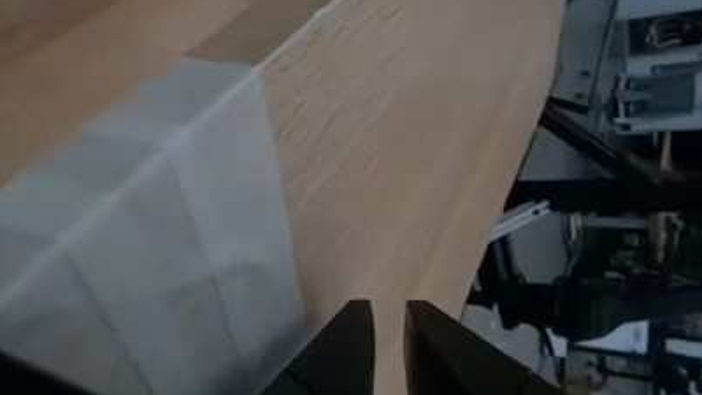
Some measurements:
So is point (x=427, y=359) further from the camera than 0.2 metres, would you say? no
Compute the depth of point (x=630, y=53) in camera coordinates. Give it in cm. It's 463 centimetres away.
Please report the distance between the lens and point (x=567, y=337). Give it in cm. Around 88 centimetres.
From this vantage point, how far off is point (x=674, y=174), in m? Looks like 0.68 metres.
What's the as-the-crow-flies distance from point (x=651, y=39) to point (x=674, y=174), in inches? It comes to 178 inches.
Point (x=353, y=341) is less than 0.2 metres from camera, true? yes
